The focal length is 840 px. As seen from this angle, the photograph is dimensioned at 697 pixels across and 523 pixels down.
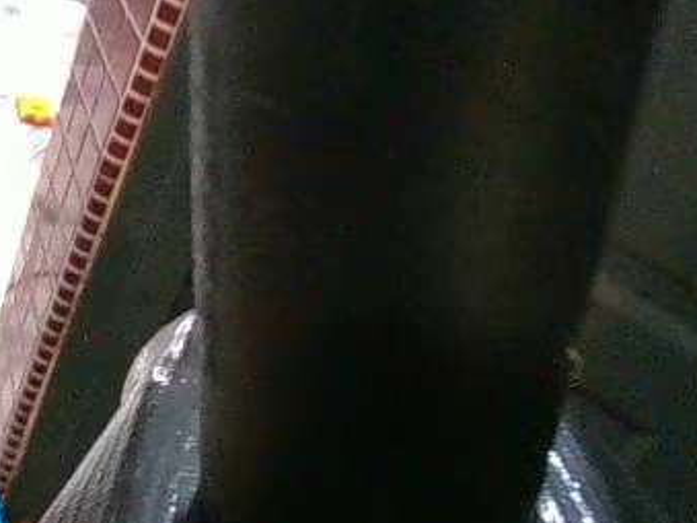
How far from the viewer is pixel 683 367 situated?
623 mm

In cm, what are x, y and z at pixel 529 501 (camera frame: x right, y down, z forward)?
(1.3, 1.7, 6.1)

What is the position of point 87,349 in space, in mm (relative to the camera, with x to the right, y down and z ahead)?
(-244, 82, 760)

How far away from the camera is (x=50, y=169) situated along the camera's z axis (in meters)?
0.790

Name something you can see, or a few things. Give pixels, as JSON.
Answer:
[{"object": "thick dark pole", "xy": [401, 190]}]

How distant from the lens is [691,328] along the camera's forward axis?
611 millimetres

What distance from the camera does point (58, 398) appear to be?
78.7 centimetres

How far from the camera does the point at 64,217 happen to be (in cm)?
72.9

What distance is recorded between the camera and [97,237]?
67.8 cm

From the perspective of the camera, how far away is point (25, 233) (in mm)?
852

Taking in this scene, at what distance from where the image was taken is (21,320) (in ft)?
2.712
